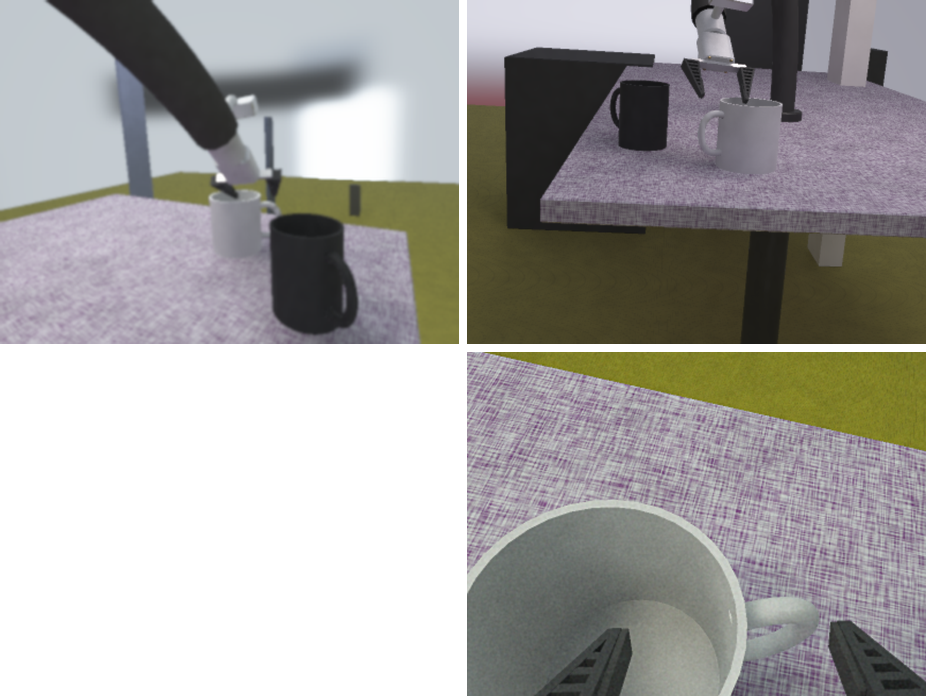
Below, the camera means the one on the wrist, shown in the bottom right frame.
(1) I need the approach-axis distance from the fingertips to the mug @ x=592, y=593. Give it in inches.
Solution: 2.9
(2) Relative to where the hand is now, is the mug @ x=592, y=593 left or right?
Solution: left
